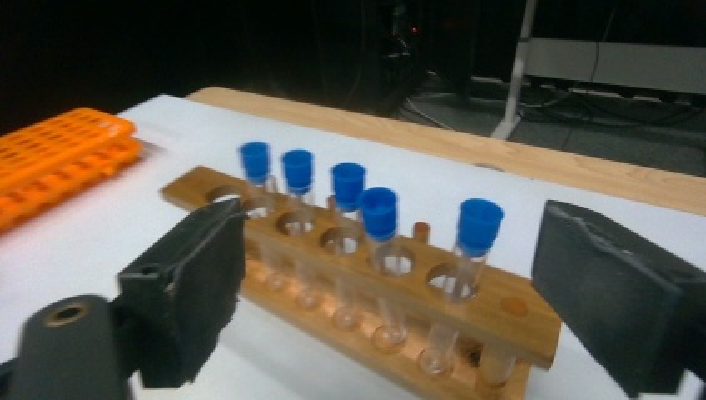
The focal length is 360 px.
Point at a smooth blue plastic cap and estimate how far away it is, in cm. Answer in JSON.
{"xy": [482, 212], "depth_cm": 14.2}
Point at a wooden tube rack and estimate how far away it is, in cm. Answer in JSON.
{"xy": [507, 320], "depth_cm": 14.5}
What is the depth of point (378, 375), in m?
0.22
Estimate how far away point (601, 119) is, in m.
1.68
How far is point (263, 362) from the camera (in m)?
0.23
